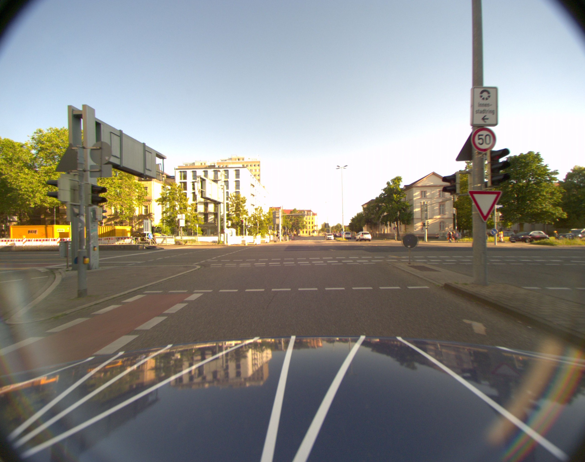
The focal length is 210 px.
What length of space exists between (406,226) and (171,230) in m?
60.2

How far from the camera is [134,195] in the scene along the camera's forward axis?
4098cm

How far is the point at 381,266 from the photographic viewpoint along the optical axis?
29.8 feet

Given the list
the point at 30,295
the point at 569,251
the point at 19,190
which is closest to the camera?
the point at 30,295

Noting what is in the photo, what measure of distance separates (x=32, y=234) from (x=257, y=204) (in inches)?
1756

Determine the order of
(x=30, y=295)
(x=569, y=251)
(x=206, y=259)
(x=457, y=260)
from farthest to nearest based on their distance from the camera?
1. (x=569, y=251)
2. (x=206, y=259)
3. (x=457, y=260)
4. (x=30, y=295)

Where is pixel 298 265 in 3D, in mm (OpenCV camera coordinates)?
(210, 1563, 10038)

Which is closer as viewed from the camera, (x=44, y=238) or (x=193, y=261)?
(x=193, y=261)

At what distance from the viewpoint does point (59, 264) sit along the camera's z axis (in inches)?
466

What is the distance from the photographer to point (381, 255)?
13441 millimetres

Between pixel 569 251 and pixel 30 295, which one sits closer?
pixel 30 295

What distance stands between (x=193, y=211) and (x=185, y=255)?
41.7 metres

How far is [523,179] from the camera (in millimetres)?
39363

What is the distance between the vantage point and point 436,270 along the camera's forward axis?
26.9 feet

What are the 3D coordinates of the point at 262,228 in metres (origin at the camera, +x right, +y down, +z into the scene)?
(-8.13, -1.24, 53.43)

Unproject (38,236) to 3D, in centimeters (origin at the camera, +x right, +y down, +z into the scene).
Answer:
(-3291, 40, 2651)

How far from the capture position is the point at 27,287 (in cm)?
703

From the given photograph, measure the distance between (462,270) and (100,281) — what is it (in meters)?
14.0

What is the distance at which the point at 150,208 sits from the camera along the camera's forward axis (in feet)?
158

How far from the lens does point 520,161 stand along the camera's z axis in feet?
125

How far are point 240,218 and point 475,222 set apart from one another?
174ft

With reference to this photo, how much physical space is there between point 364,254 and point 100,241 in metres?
31.0

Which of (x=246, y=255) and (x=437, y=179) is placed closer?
(x=246, y=255)
